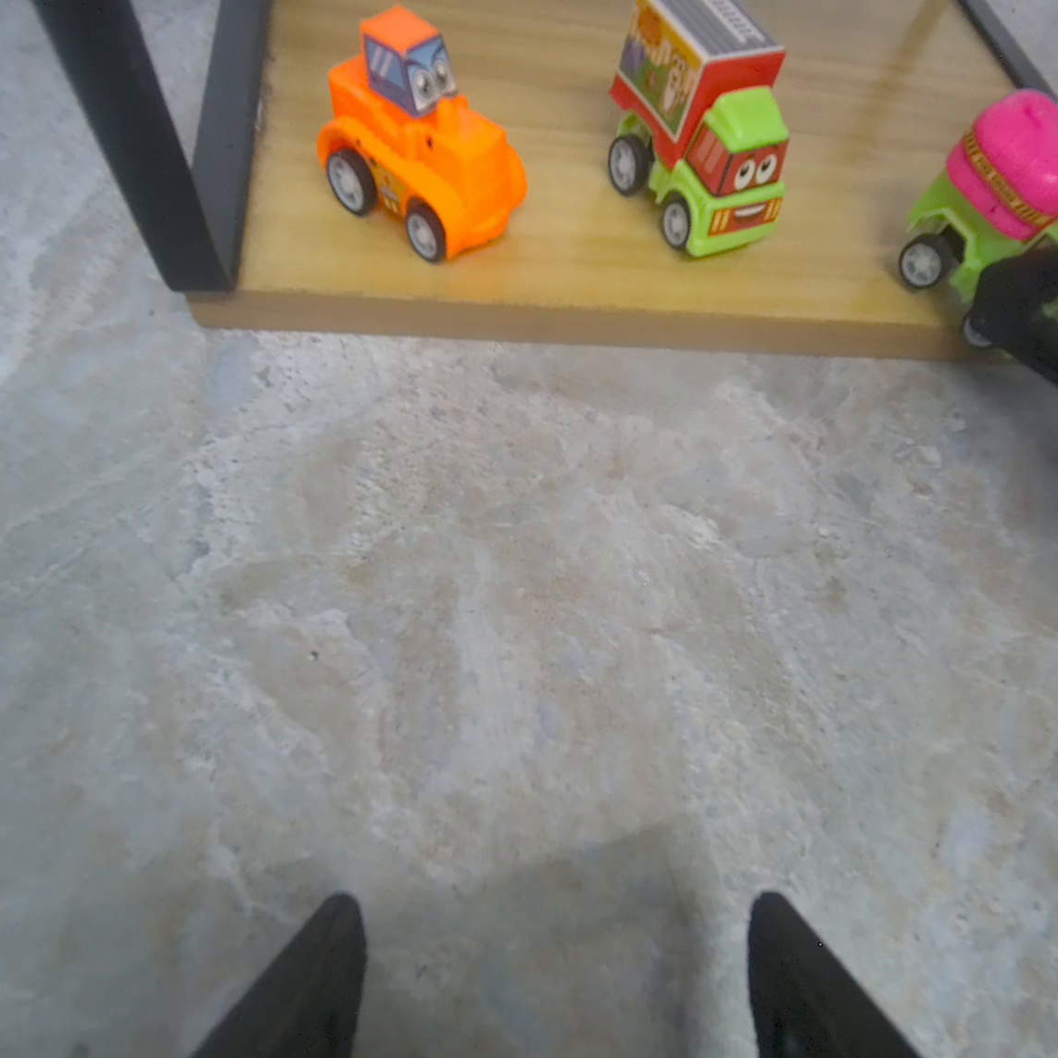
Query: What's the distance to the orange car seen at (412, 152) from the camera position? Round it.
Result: 0.14 metres
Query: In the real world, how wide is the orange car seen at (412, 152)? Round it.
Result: 0.04 metres
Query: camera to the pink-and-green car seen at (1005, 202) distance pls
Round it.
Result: 0.15 metres
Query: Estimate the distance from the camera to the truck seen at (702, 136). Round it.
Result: 0.15 metres
